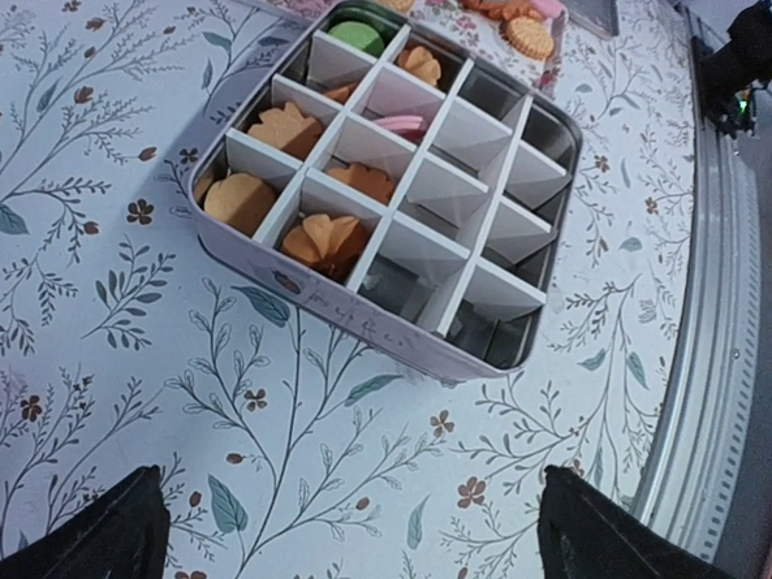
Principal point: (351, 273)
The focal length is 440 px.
Please provide the camera-relative position of the pink cookie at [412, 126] as an (x, y, z) triple in cm, using the convention x forward, y left, z up.
(23.3, -3.3, 8.0)
